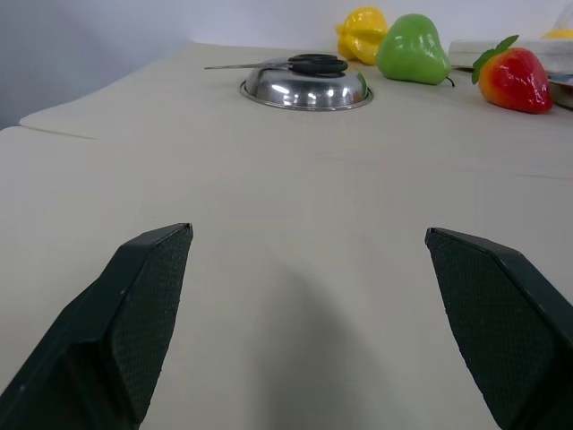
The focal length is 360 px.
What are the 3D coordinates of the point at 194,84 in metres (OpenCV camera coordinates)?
(-0.102, -0.147, 0.394)

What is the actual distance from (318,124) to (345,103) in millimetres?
63

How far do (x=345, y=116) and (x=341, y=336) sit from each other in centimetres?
24.0

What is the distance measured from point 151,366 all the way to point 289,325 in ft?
0.195

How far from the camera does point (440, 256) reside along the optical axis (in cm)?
9.6

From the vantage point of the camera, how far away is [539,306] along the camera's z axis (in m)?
0.062

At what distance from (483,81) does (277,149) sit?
28.2cm

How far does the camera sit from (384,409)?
9.7 cm

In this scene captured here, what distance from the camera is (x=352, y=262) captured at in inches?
6.00

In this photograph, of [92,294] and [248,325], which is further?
[248,325]

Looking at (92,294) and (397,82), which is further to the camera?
(397,82)

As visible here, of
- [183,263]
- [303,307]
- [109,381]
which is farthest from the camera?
[303,307]

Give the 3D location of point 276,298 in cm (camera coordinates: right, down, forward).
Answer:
(-0.4, 3.1, 13.4)

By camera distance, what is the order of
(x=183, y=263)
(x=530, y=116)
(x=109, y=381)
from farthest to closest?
(x=530, y=116) → (x=183, y=263) → (x=109, y=381)

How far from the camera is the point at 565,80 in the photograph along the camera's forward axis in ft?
1.311

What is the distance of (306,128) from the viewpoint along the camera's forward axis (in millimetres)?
292

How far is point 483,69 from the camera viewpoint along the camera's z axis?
1.292 feet

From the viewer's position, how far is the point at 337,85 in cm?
35.2

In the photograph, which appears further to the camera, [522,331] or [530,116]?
[530,116]

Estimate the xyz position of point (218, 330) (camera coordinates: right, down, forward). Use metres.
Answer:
(-0.022, 0.037, 0.113)

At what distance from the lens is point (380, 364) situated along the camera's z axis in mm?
110

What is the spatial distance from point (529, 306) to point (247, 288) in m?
0.094

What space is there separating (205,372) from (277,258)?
6.3cm
